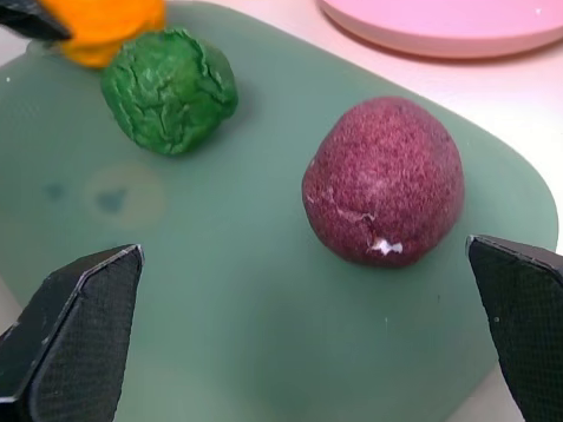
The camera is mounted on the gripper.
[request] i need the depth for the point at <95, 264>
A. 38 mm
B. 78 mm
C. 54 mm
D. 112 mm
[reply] B
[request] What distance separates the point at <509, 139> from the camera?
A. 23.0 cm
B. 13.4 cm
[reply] A
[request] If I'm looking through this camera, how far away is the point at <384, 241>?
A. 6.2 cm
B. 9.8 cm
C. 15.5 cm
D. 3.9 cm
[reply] C
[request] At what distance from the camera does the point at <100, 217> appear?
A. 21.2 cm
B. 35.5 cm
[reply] A
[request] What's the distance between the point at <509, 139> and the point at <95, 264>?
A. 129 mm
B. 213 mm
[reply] B
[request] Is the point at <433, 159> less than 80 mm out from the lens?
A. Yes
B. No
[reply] B
